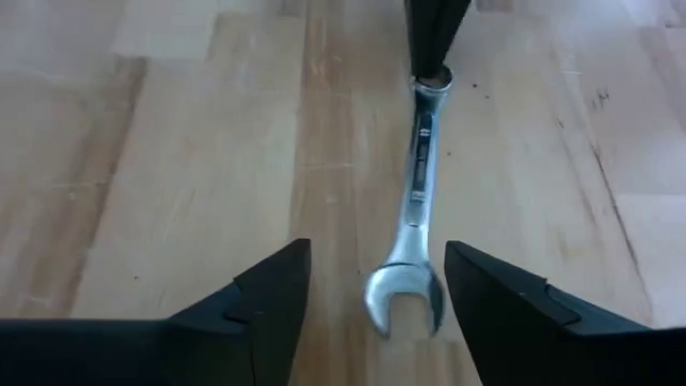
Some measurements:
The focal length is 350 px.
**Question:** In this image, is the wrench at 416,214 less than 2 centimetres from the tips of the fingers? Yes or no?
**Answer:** no

